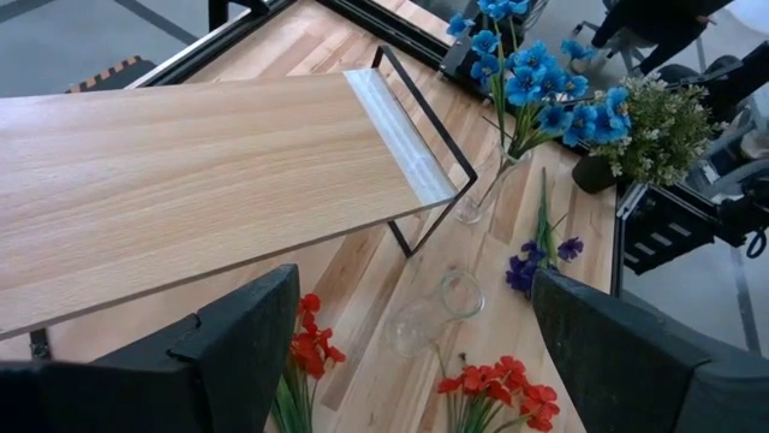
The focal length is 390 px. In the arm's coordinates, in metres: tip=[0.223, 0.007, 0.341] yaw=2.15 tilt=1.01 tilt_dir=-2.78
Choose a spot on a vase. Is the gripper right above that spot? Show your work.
Vase: pixel (452, 302)
Going straight down, the gripper lands at: (306, 411)
Offset right in the picture ≈ 0.130 m
Offset up in the picture ≈ 0.106 m
Picture right, in the arm's axes = (cos(yaw), sin(yaw)) = (cos(2.15), sin(2.15)) = (-0.547, 0.837)
Picture up, in the arm's axes = (-sin(yaw), cos(yaw)) = (-0.837, -0.547)
Move = offset right × picture right + offset up × picture up = 0.130 × (-0.547, 0.837) + 0.106 × (-0.837, -0.547) = (-0.160, 0.051) m
New position = tip + move = (0.223, 0.007) + (-0.160, 0.051) = (0.063, 0.058) m
Distance to move = √((-0.160)² + 0.051²) = 0.168 m
Lined up (within 0.02 m)? 0.168 ≥ 0.02, so no
